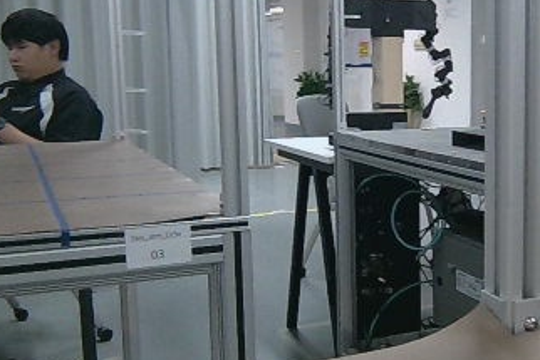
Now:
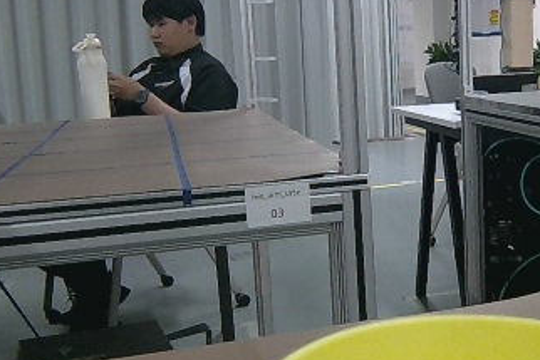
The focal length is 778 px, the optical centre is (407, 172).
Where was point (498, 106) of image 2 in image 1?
[371, 144]
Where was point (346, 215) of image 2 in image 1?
[226, 256]
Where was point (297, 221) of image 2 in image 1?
[178, 262]
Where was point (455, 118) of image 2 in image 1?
[328, 153]
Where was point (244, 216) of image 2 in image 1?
[122, 258]
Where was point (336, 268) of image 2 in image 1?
[214, 309]
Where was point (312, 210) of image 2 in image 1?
[193, 251]
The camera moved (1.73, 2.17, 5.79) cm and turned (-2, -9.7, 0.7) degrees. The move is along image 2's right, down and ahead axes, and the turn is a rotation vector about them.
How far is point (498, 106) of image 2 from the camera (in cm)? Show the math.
In image 1: (371, 144)
Lens distortion: small
Corrected for the turn = (371, 144) rotated by (2, 9.7, -0.7) degrees = (503, 116)
Disparity in y = 116 - 106 = 10 px
Pixels from centre = 116 - 172 = -56 px
Depth = (focal length * move down - pixels from centre * move ahead) / disparity = (778 * 2.17 - (-56) * 5.79) / 10 = (1688.26 - (-324.24)) / 10 = 2012.5 / 10 = 201.2 cm
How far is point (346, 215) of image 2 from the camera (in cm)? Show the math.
In image 1: (226, 256)
Lens distortion: small
Corrected for the turn = (226, 256) rotated by (2, 9.7, -0.7) degrees = (362, 228)
Disparity in x = 362 - 346 = 16 px
Pixels from centre = 362 - 407 = -45 px
Depth = (focal length * move right - pixels from centre * move ahead) / disparity = (778 * 1.73 - (-45) * 5.79) / 16 = (1345.94 - (-260.55)) / 16 = 1606.49 / 16 = 100.4 cm
